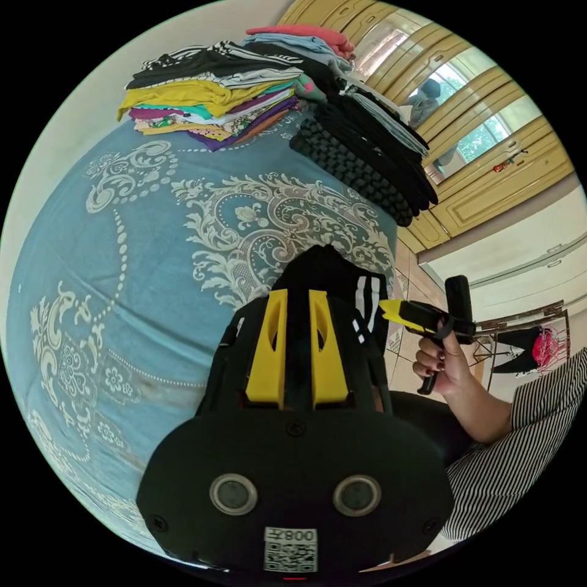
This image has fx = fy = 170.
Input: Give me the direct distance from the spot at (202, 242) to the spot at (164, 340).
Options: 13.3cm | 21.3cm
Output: 21.3cm
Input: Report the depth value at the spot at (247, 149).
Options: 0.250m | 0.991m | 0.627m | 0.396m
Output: 0.396m
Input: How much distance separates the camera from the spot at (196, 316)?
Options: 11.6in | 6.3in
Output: 11.6in
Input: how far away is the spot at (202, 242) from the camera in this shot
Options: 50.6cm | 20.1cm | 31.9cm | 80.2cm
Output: 31.9cm
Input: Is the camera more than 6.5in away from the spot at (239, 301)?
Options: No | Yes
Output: Yes
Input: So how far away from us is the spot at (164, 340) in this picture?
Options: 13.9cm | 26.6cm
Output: 26.6cm
